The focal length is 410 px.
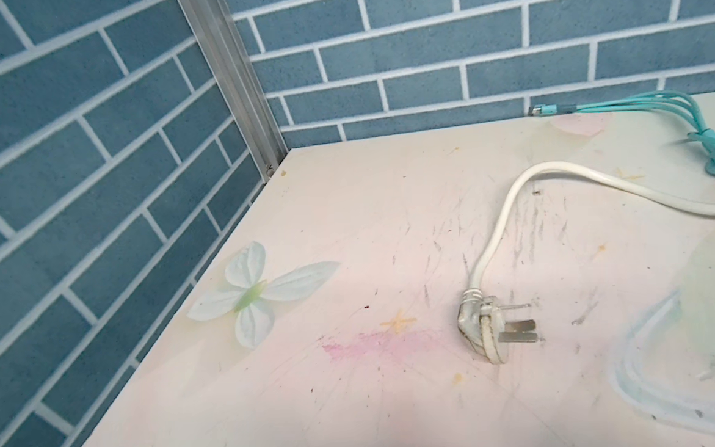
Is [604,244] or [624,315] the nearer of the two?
[624,315]

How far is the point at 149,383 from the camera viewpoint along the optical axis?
0.289 metres

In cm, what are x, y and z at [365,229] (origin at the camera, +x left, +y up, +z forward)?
(-0.8, -0.6, 33.6)

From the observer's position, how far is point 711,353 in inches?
6.96

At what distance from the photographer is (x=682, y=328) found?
0.190 metres

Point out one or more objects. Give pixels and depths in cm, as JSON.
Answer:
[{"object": "pronged wall plug", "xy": [485, 325], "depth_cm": 22.6}]

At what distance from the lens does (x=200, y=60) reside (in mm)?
465

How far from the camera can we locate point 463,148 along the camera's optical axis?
394mm

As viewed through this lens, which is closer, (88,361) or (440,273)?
(440,273)

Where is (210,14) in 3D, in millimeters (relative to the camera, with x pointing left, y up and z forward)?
(141, 190, 433)

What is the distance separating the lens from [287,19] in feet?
1.381

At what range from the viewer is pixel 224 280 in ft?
1.140

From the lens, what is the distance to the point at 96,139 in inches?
14.14

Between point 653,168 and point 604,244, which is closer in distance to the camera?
point 604,244

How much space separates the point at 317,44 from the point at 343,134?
92 millimetres

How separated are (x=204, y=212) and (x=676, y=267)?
417mm

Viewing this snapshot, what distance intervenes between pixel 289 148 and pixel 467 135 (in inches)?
8.52

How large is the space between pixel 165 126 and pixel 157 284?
14.1 centimetres
